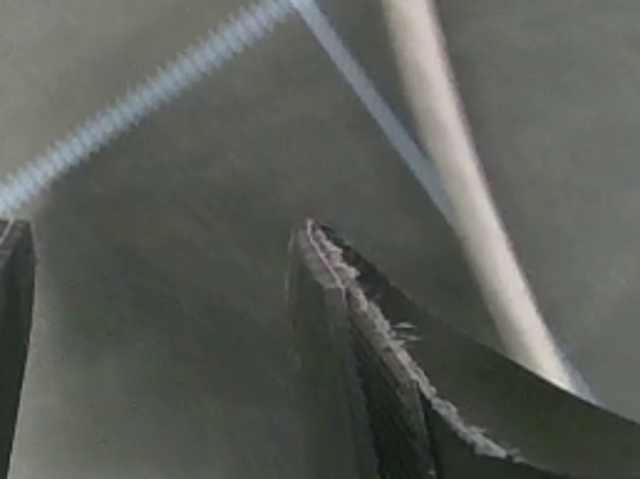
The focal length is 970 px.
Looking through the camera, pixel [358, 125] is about 154 millimeters away.
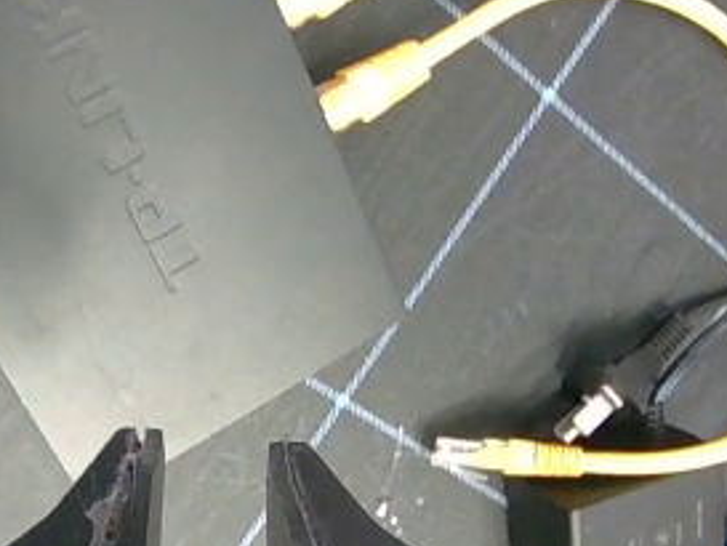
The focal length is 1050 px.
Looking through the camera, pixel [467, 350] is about 327 millimeters away.
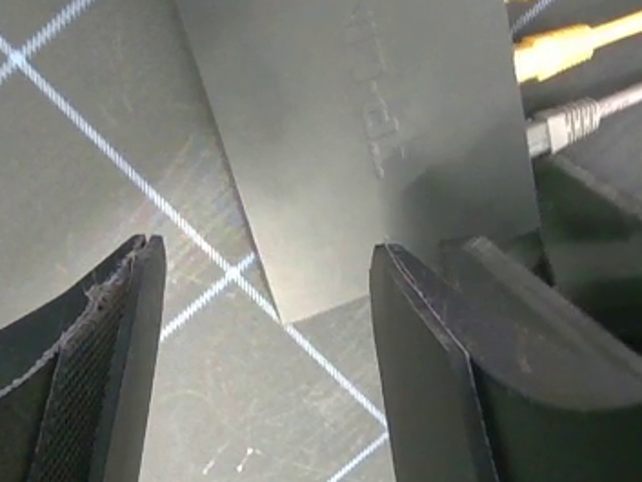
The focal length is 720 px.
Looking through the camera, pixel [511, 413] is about 71 millimeters away.
